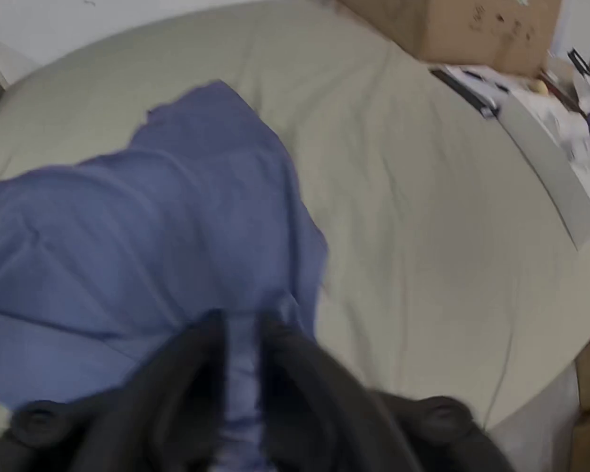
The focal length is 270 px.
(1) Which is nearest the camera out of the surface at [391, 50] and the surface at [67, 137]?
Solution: the surface at [67, 137]
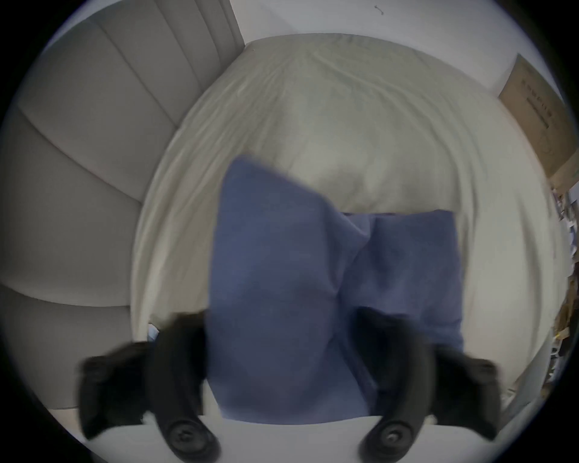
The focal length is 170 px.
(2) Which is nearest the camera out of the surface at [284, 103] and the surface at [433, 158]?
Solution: the surface at [433, 158]
